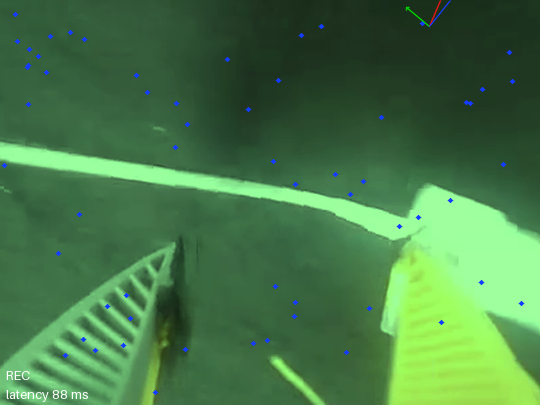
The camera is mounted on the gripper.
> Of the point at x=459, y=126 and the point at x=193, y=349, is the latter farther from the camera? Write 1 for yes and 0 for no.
1
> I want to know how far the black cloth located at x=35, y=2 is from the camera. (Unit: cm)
13.1
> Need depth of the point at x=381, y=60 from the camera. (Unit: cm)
12.7
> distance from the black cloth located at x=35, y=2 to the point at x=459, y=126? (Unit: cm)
9.6
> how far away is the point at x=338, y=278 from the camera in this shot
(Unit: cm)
15.1
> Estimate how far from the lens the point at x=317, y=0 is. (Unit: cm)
12.4
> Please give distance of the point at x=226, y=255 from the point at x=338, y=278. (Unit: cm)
2.9
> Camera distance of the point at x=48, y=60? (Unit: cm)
13.7
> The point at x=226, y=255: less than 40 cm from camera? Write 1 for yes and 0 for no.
1
